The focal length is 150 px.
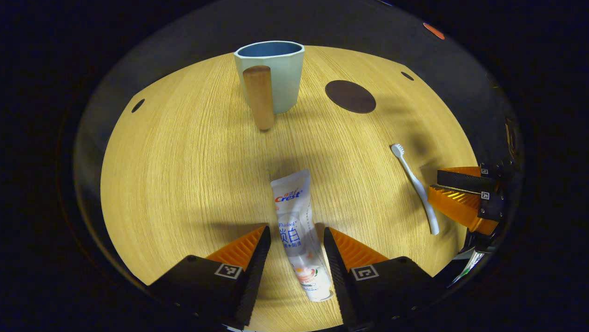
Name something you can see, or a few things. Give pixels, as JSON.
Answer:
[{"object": "coaster", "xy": [350, 96]}]

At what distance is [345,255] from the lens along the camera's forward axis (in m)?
0.067

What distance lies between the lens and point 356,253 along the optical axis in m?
0.067

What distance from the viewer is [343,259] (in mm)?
63

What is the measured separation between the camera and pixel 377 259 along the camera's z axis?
56mm
